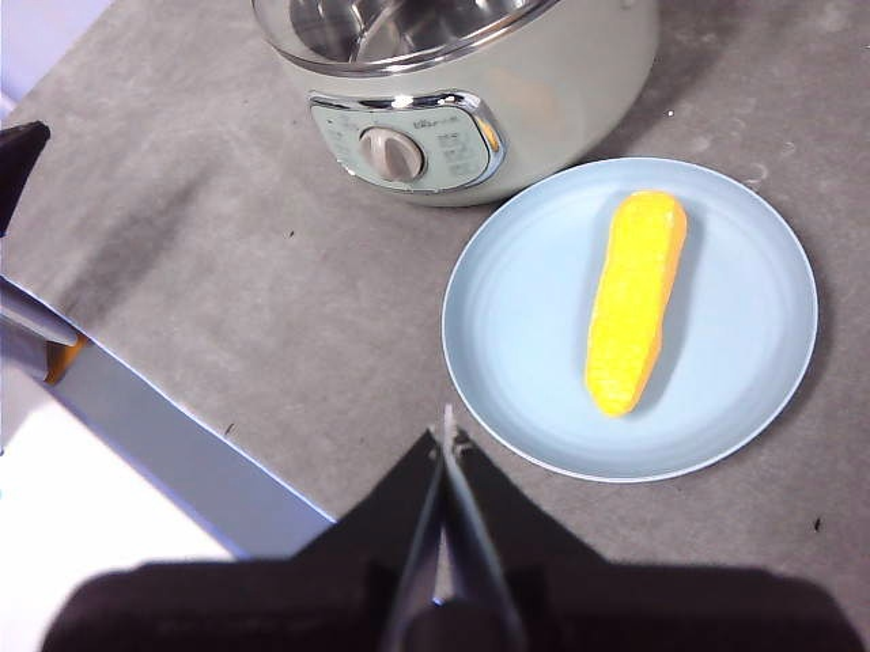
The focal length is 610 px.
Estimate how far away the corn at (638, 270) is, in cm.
34.2
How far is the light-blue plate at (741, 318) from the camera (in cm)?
32.5
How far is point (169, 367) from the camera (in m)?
0.458
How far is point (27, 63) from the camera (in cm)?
125.9
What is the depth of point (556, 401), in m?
0.348
